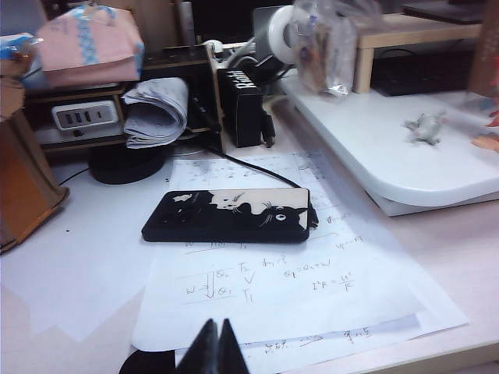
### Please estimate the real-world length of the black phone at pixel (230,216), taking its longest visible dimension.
165 millimetres.

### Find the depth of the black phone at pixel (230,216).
359 millimetres.

